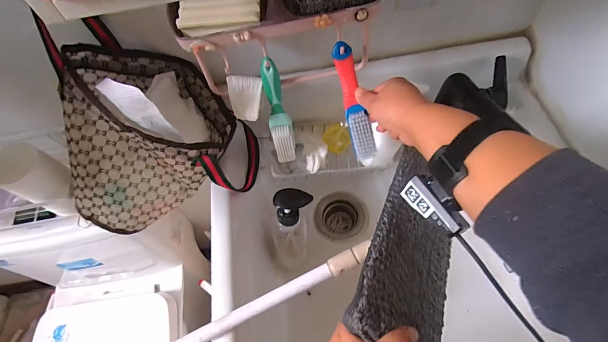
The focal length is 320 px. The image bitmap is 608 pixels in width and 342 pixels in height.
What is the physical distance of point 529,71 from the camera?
0.57 meters

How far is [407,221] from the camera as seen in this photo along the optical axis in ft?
1.21

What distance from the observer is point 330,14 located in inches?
14.66

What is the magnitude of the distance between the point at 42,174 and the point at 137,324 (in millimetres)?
455

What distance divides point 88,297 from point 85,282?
1.93 inches

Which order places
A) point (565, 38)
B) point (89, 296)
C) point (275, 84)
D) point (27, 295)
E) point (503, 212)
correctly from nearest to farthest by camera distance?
point (503, 212)
point (275, 84)
point (565, 38)
point (89, 296)
point (27, 295)

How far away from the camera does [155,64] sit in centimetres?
48.9

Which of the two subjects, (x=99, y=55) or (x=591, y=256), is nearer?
(x=591, y=256)

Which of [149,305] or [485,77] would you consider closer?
[485,77]

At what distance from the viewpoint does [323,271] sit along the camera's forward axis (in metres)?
0.40

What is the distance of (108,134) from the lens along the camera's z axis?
17.73 inches

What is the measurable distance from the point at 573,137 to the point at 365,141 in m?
0.34

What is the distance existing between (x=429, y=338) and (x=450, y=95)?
33.6 cm

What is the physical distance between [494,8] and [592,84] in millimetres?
181

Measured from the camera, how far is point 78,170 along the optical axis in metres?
0.47

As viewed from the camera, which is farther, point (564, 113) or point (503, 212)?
point (564, 113)

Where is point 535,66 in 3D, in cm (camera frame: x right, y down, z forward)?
(39.5, -17.8, 55.5)

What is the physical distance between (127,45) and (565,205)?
21.13 inches

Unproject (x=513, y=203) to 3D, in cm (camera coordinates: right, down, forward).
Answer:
(14.6, 2.3, 22.5)

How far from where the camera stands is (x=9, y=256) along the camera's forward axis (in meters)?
0.71

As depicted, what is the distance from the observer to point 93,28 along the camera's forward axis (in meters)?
0.43

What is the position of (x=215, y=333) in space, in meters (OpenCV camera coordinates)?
(-0.110, 0.202, 0.404)

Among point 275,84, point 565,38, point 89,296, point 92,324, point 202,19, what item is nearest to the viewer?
point 202,19
